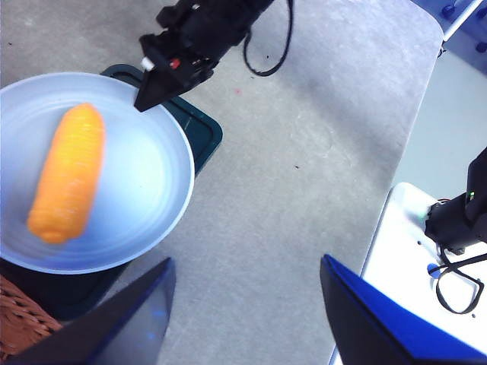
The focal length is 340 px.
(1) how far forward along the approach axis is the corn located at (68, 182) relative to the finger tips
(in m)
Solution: For the fingertips to be even with the corn located at (68, 182), the arm must advance 0.179m.
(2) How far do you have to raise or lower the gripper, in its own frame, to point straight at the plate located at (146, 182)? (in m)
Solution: In the gripper frame, the vertical correction needed to align with the plate located at (146, 182) is 0.059m down.
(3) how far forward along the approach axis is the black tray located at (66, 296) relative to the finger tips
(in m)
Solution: For the fingertips to be even with the black tray located at (66, 296), the arm must advance 0.153m.
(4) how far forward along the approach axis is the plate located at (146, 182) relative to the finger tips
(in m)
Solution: For the fingertips to be even with the plate located at (146, 182), the arm must advance 0.246m.
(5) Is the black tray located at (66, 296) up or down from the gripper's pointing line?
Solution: In the end effector's frame, the vertical direction toward the black tray located at (66, 296) is down.
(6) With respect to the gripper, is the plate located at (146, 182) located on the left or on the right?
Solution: Measured against the claw, the plate located at (146, 182) lies left.
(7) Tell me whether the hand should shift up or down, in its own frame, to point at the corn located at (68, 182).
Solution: To aim directly at the corn located at (68, 182), the end effector must shift, in its own frame, down.
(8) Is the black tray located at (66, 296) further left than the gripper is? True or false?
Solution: true
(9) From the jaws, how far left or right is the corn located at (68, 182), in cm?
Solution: The left/right gap between the gripper fingers and the corn located at (68, 182) measures 15.9cm to the left.
